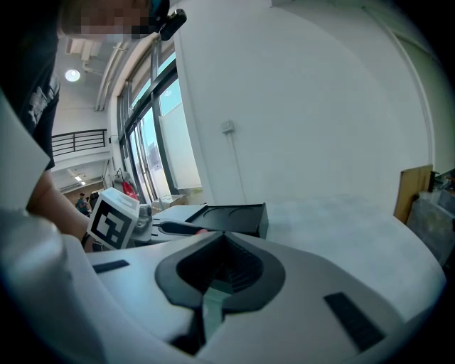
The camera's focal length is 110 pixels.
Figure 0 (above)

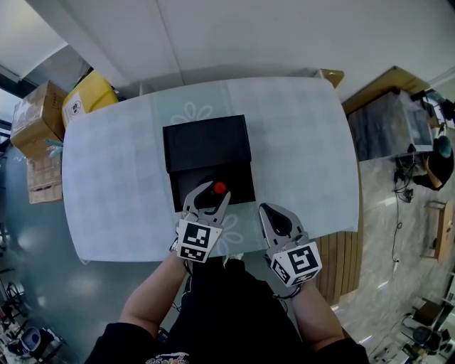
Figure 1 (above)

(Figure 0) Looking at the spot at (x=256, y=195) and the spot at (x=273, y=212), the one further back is the spot at (x=256, y=195).
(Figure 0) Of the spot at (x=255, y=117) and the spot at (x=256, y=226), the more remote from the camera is the spot at (x=255, y=117).
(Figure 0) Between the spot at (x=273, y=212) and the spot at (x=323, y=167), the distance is forty-seven centimetres.
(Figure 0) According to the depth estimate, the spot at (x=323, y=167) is fifty-two centimetres from the camera.
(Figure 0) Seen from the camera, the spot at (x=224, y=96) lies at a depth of sixty-seven centimetres.
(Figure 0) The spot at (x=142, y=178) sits two hundred twelve centimetres from the camera.
